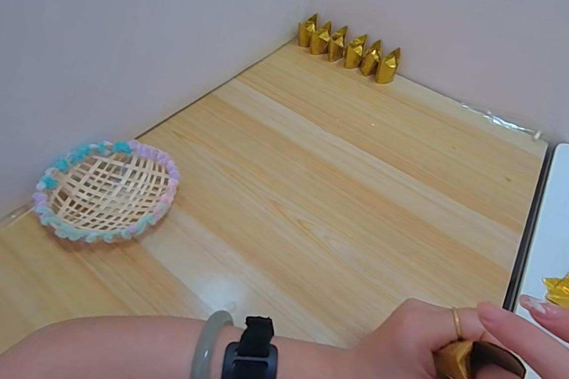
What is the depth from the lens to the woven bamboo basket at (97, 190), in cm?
35.1
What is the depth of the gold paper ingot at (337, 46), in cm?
60.4
